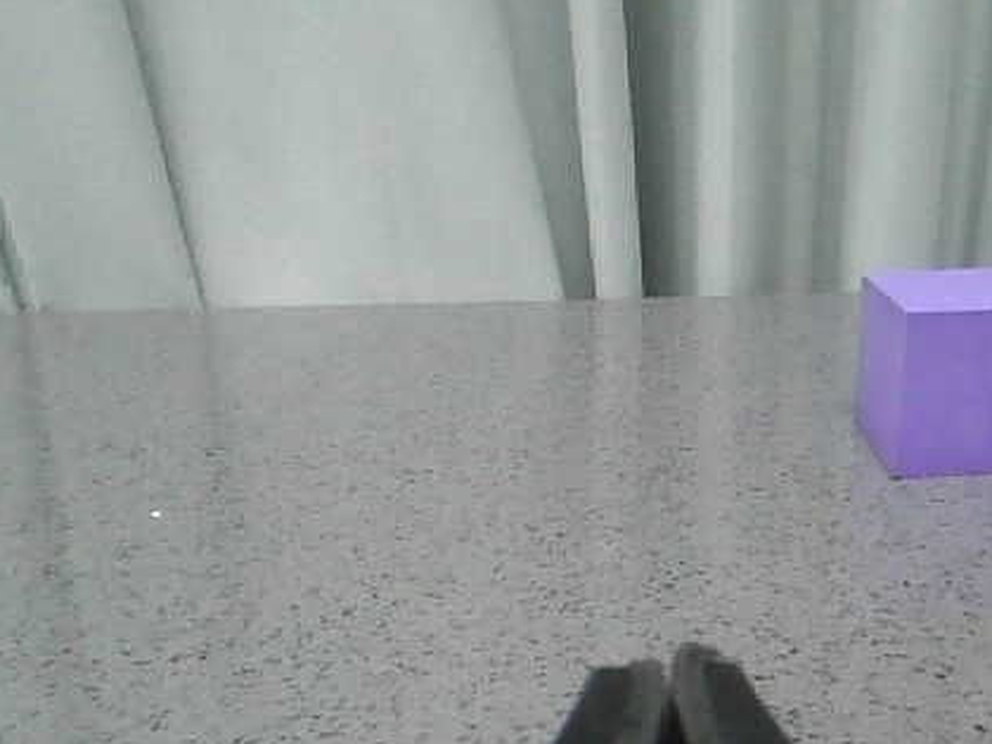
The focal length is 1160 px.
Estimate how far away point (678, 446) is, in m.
0.44
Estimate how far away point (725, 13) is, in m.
0.59
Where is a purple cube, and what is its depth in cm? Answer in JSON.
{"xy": [969, 347], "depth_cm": 38.6}
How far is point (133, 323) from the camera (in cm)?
60.7
